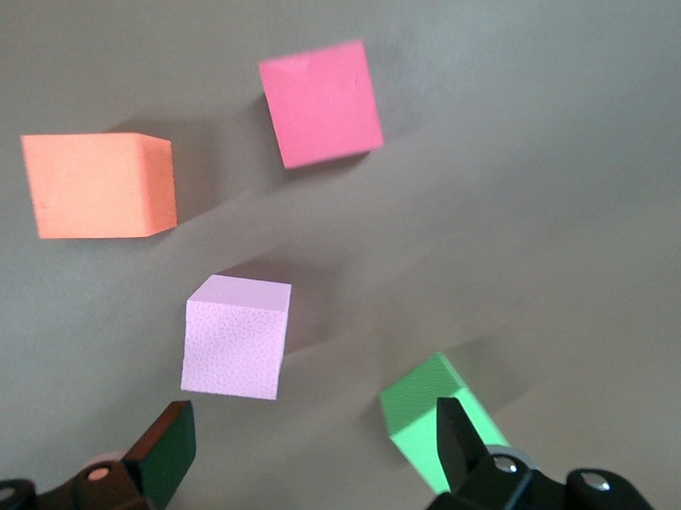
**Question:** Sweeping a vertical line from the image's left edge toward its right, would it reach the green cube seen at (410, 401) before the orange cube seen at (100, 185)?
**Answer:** no

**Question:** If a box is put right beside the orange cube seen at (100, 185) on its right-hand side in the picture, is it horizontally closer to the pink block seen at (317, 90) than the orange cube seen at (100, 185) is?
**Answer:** yes

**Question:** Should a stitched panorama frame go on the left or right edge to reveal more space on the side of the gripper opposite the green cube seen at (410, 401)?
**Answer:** left

